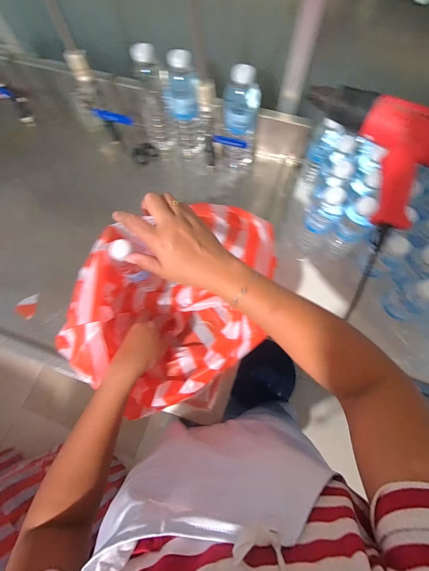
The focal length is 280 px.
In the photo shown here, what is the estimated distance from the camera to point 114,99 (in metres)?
0.639

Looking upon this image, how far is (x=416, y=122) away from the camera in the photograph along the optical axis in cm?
42.5

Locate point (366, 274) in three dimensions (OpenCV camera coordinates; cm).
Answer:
(24.9, -1.8, 45.9)

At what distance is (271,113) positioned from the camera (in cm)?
58.8

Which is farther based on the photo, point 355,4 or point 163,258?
point 355,4

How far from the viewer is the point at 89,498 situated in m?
0.362

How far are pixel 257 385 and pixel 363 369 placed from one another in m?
0.634

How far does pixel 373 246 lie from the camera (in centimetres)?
46.6

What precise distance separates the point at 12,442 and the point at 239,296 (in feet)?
5.314

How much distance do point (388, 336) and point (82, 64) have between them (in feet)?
2.598

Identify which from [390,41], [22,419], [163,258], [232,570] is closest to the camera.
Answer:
[232,570]

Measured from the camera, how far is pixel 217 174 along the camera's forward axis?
68.3cm

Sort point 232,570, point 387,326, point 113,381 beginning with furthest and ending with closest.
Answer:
point 387,326 > point 113,381 > point 232,570

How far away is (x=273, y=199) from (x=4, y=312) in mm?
701

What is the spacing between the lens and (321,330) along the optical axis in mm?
305

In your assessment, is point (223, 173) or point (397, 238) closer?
point (397, 238)

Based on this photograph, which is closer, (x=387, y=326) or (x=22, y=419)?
(x=387, y=326)

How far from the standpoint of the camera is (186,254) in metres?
0.325

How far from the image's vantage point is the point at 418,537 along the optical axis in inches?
7.34

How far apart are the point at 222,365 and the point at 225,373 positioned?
80 millimetres

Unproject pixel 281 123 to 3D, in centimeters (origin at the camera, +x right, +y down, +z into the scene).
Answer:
(14.7, -35.4, 61.1)

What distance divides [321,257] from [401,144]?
0.247 meters

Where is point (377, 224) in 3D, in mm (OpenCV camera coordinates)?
(265, -100, 457)
